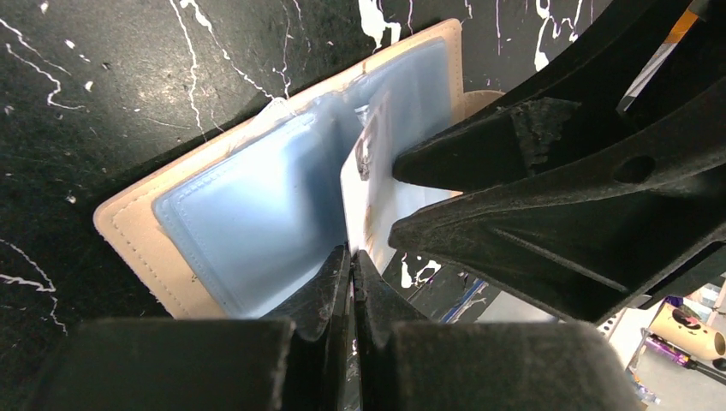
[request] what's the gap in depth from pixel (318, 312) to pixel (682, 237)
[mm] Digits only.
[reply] 21
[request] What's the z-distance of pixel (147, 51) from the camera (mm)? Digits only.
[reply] 93
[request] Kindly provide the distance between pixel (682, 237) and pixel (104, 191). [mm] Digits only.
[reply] 160
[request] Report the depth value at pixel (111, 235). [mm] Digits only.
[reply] 103
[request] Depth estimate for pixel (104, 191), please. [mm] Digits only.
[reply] 99
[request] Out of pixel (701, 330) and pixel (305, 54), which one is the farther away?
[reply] pixel (701, 330)
